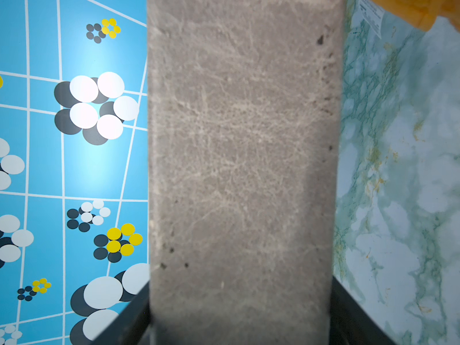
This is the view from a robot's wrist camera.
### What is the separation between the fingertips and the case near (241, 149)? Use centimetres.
6.5

